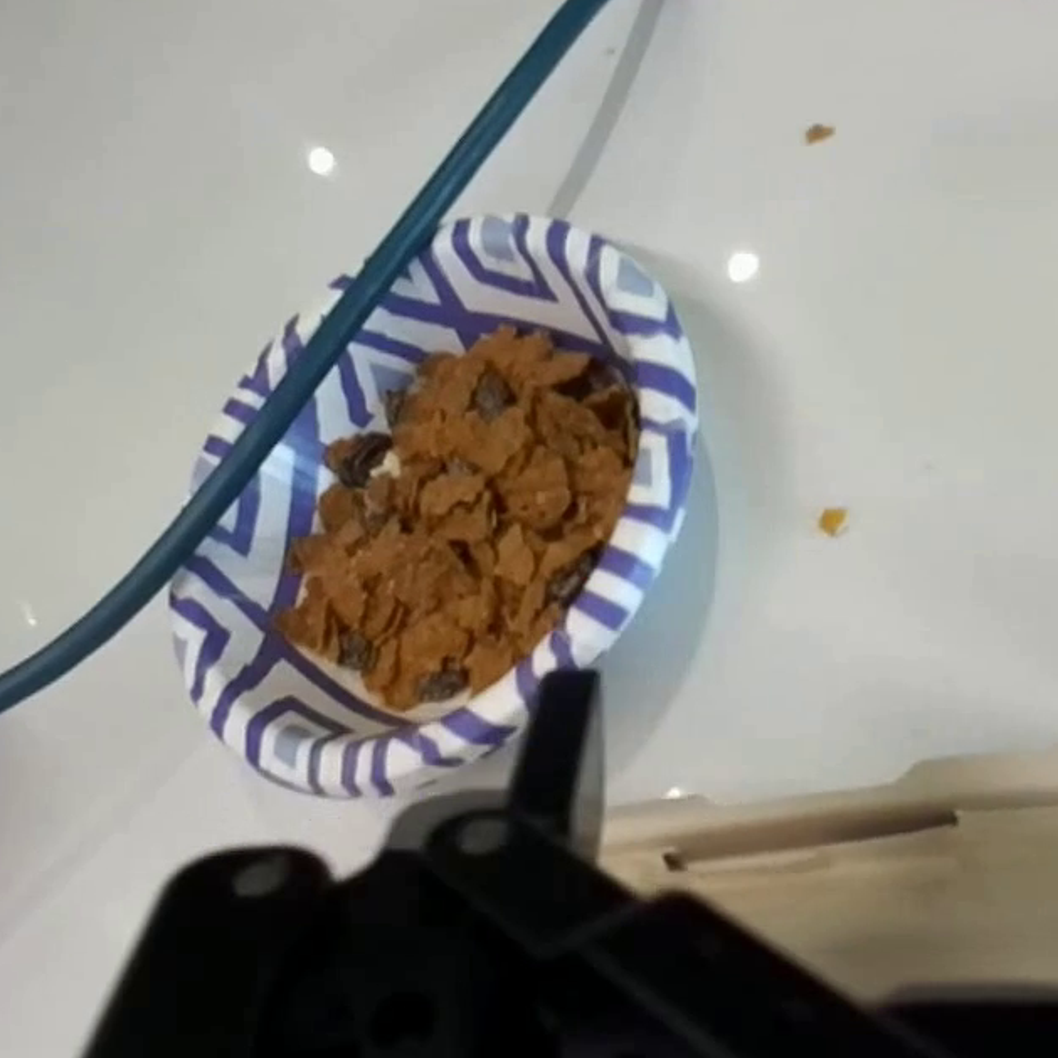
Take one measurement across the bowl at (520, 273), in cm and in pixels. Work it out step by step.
Physical size ~ 14.2 cm
Edge pixels: (269, 777), (645, 273)
Size in the image = sqrt((645 - 269)**2 + (777 - 273)**2) = 629 px
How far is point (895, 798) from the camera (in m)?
0.243
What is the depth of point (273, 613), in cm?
32.2
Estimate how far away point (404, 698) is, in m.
0.308
